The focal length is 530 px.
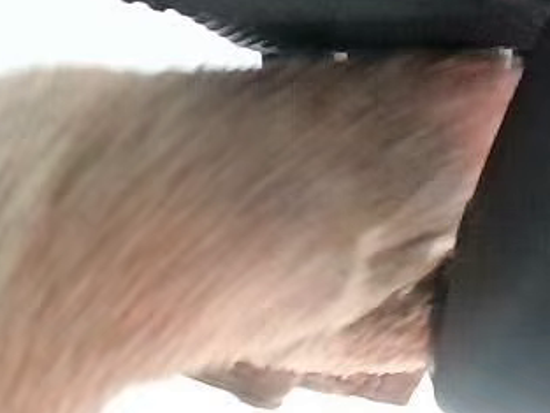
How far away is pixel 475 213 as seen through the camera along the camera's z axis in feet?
0.215

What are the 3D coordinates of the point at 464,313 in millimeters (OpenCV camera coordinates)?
(26, 15, 70)

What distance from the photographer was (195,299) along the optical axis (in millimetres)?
79

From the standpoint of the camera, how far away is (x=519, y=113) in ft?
0.182

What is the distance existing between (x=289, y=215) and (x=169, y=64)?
0.087 ft

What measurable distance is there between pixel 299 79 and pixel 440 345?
0.046 m

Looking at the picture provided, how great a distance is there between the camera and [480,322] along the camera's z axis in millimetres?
68

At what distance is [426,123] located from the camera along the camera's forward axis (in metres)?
0.075

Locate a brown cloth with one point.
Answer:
[79, 257]

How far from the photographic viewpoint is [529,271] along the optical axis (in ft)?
0.186

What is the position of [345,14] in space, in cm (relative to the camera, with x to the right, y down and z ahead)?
(0.8, -2.3, 6.3)

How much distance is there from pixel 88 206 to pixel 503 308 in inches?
2.14

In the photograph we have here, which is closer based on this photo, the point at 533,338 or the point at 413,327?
the point at 533,338

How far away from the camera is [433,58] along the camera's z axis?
7.4 cm

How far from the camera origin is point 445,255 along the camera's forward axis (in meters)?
0.080
